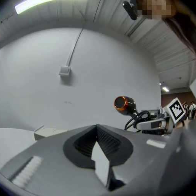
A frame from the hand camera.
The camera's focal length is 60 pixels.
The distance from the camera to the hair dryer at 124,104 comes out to 8.8 inches.
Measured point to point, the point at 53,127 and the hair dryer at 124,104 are 22.1 inches apart.
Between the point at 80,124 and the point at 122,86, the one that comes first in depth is the point at 80,124.
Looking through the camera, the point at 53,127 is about 15.1 inches away.
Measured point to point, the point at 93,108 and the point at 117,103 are 11.9 inches apart.
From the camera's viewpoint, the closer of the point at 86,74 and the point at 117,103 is the point at 117,103.
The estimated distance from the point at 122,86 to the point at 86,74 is 16.4 inches.
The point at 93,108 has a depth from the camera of 20.1 inches.
